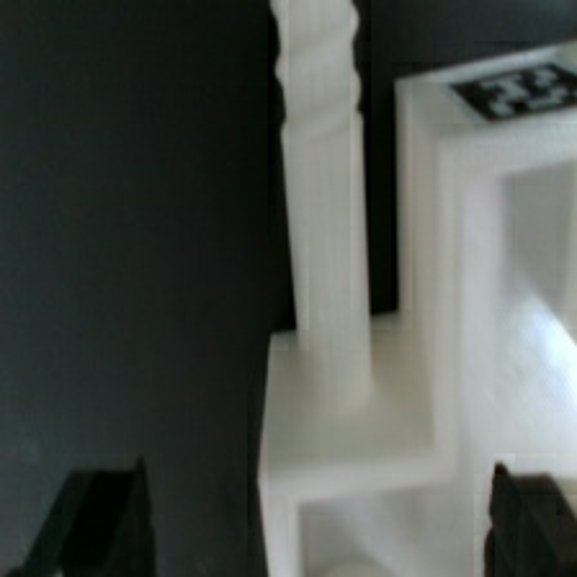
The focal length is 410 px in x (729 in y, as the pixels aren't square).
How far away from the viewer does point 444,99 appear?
76 millimetres

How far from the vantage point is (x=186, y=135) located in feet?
0.297

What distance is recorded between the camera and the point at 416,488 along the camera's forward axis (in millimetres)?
105

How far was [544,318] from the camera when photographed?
9.3cm

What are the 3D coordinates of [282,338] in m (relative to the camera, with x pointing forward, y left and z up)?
(0.099, 0.003, -0.008)

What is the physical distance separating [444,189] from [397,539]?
6.5 cm

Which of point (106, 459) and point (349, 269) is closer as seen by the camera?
point (349, 269)

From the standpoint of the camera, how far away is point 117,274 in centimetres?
9.9

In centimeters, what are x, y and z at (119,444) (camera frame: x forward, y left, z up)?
(11.1, 4.7, -2.4)

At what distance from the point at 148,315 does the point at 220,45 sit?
0.042 m

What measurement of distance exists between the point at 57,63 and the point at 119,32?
0.015 meters

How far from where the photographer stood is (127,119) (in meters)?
0.090

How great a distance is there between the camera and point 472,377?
97mm

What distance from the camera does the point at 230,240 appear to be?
0.096 m

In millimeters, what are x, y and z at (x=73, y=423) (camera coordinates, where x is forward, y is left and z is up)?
(110, 59, -21)

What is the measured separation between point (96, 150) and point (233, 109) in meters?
0.032

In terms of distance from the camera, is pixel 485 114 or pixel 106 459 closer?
pixel 485 114

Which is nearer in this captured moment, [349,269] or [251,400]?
[349,269]

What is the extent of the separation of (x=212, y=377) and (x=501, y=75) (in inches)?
2.99

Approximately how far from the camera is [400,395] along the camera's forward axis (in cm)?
8.0

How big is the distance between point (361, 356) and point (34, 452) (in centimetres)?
9.2
